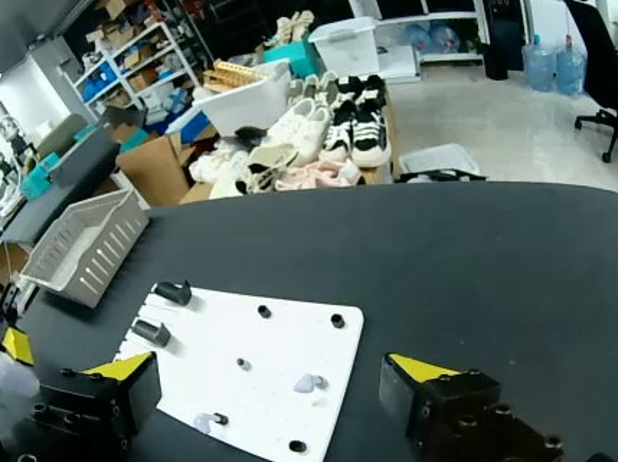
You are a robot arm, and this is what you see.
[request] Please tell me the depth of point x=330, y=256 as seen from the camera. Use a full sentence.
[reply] Measured from the camera, point x=330, y=256 is 13.7 inches away.
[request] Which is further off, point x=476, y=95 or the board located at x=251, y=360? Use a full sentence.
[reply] When point x=476, y=95 and the board located at x=251, y=360 are compared by camera distance, the farther is point x=476, y=95.
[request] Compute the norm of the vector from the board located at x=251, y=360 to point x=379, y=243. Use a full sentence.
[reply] The actual distance between the board located at x=251, y=360 and point x=379, y=243 is close to 7.4 inches.
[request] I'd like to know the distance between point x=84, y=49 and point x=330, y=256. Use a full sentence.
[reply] The estimated distance from point x=330, y=256 to point x=84, y=49 is 214.7 inches.
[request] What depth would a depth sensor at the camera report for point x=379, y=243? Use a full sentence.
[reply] Along the camera's viewing axis, point x=379, y=243 is 13.3 inches out.
